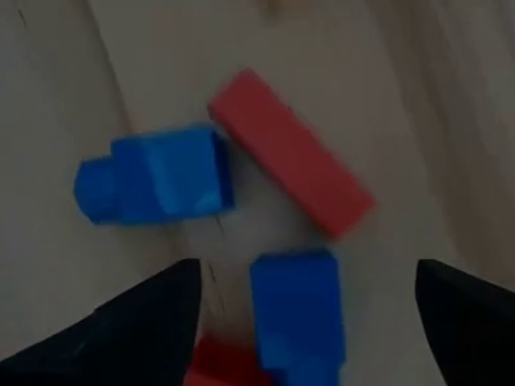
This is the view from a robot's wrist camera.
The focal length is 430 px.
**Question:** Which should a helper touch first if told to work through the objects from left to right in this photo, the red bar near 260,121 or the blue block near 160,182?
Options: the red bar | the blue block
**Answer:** the blue block

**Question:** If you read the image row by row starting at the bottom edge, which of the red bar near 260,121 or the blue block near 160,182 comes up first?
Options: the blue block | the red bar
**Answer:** the blue block

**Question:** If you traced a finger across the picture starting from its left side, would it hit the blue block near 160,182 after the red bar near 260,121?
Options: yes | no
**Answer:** no

